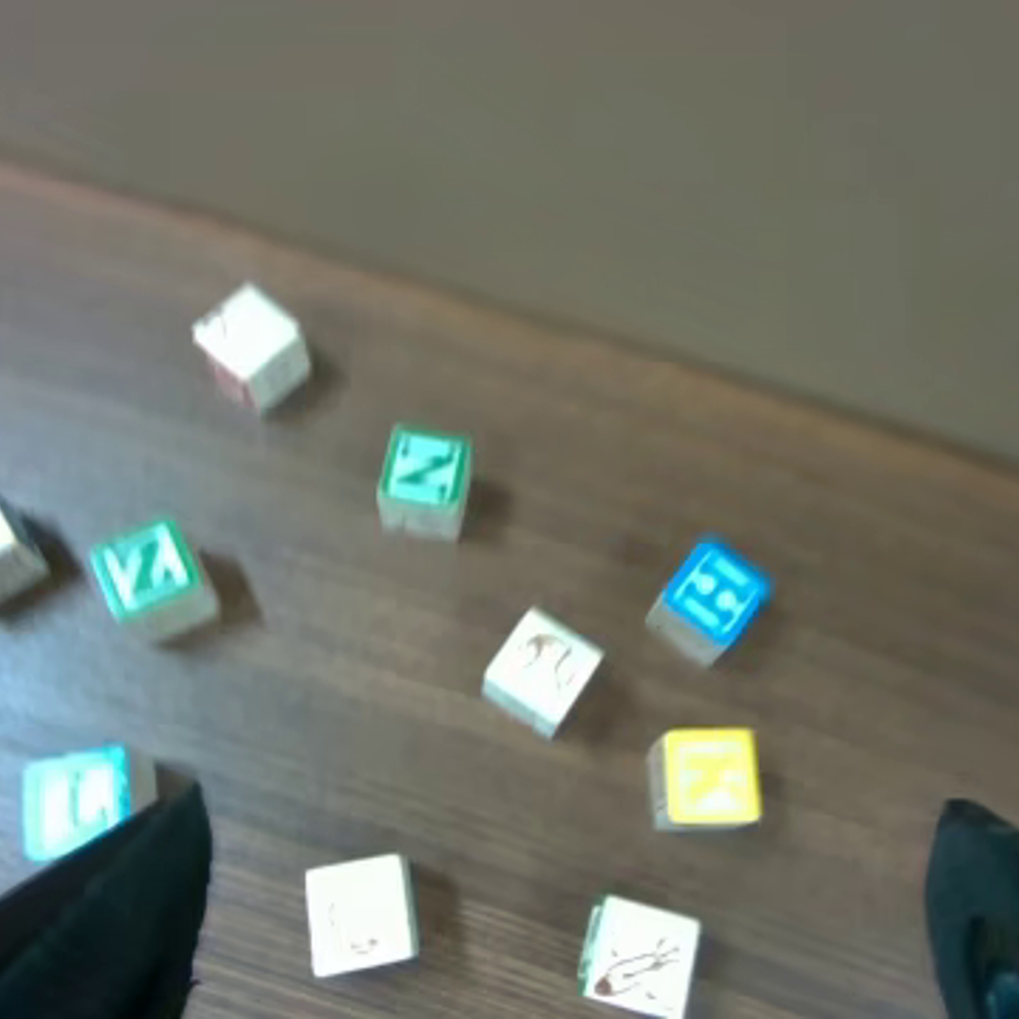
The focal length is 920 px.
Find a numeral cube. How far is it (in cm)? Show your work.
Position in the image: (643, 938)
Endpoints: (584, 947), (692, 968)
Apparent span = sqrt((692 - 584)^2 + (968 - 947)^2) = 110 px
Physical span: about 3.4 cm
Distance = focal length * physical span / apparent span = 920 * 3.4 / 110 = 28.4 cm
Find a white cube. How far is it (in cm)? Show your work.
Position in the image: (253, 343)
Endpoints: (220, 307), (287, 391)
Apparent span = sqrt((287 - 220)^2 + (391 - 307)^2) = 107 px
Physical span: about 4.1 cm
Distance = focal length * physical span / apparent span = 920 * 4.1 / 107 = 35.3 cm
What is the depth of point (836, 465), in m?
0.39
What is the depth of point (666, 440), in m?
0.39
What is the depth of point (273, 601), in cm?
34.5
